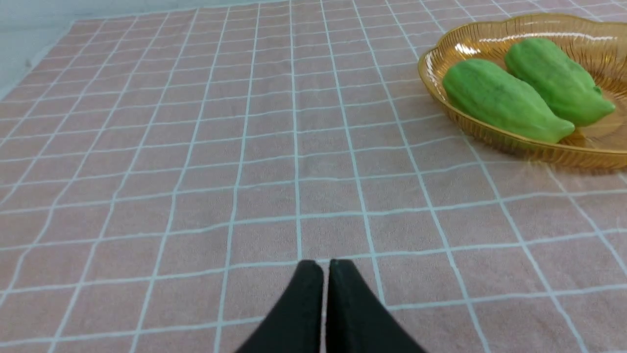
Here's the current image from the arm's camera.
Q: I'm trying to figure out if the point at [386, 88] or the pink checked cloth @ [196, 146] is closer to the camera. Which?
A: It's the pink checked cloth @ [196, 146].
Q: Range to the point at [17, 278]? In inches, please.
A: Approximately 11.5in.
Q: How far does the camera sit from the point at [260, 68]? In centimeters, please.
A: Roughly 51.0cm.
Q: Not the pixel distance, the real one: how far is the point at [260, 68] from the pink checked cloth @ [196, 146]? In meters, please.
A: About 0.157m apart.
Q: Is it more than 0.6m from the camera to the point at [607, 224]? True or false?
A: False
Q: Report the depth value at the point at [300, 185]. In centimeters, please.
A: Its depth is about 34.8cm.
